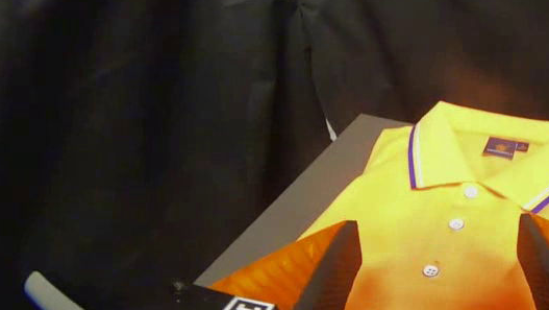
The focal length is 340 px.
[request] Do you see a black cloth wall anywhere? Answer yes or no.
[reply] yes
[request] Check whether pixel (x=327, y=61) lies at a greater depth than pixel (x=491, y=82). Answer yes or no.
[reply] yes
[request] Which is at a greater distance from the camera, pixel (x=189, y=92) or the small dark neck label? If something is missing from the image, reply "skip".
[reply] pixel (x=189, y=92)
